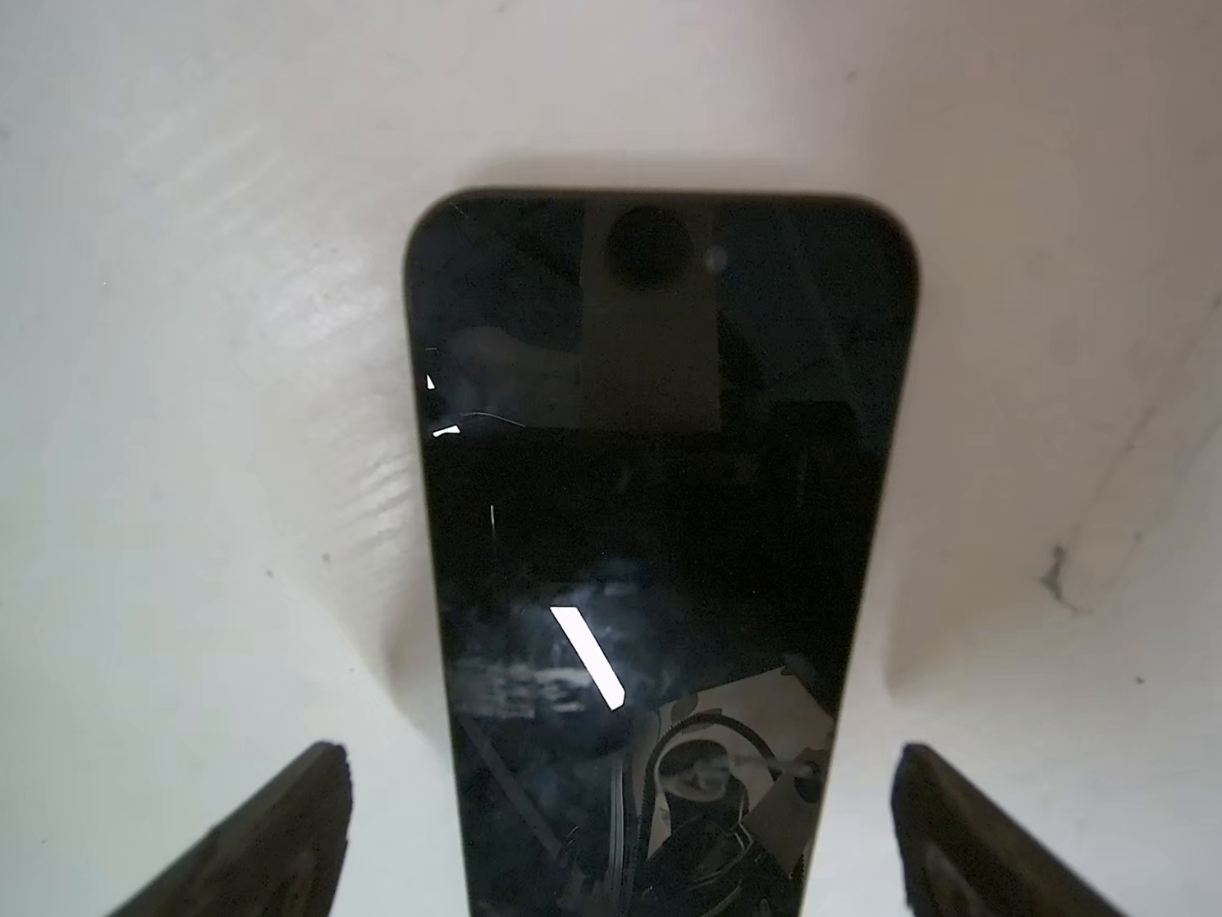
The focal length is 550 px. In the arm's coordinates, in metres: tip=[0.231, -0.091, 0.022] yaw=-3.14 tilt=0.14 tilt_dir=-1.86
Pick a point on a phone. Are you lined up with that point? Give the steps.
Phone: at (658, 350)
Where the gripper would land: (619, 735)
Gap right in the image ~ 0.006 m
Gap up in the image ~ 0.067 m
Image right, in the arm's axes = (cos(yaw), sin(yaw)) = (cos(-3.14), sin(-3.14)) = (-1.000, -0.002)
Image up, in the arm's axes = (-sin(yaw), cos(yaw)) = (0.002, -1.000)
Move = gap right * image right + gap up * image up = 0.006 * (-1.000, -0.002) + 0.067 * (0.002, -1.000) = (-0.006, -0.067) m
New position = tip + move = (0.231, -0.091) + (-0.006, -0.067) = (0.225, -0.158) m
Distance to move = sqrt((-0.006)**2 + (-0.067)**2) = 0.067 m
Lined up (within 0.02 m)? 0.067 >= 0.02, so no
